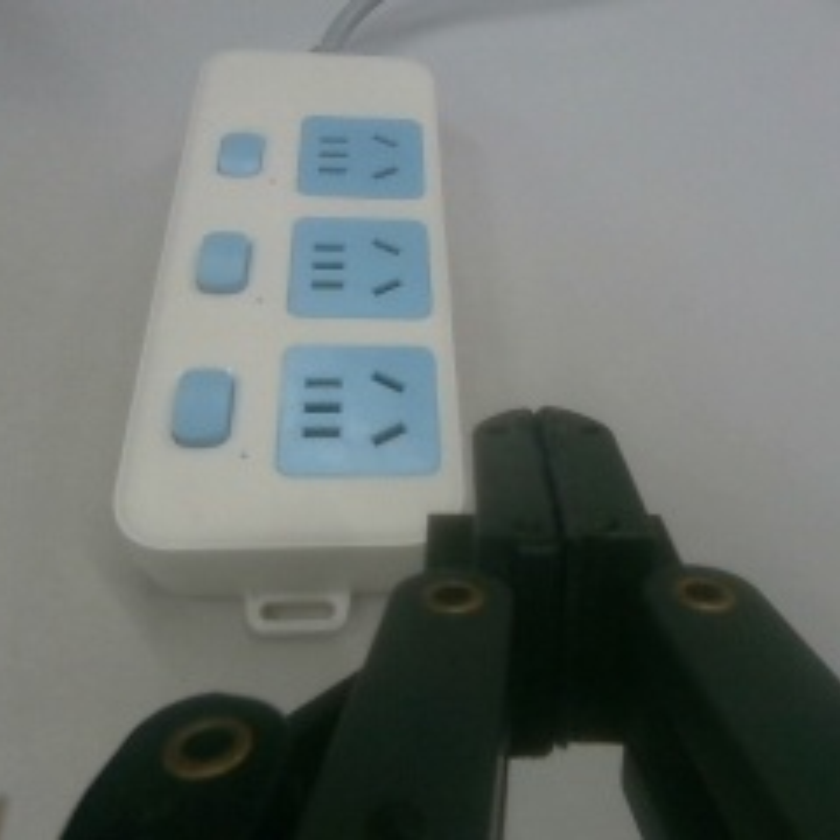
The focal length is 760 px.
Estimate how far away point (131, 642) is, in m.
0.163
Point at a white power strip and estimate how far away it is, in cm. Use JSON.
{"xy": [292, 467], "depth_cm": 15.7}
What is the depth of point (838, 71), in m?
0.313
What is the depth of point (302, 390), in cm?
16.7
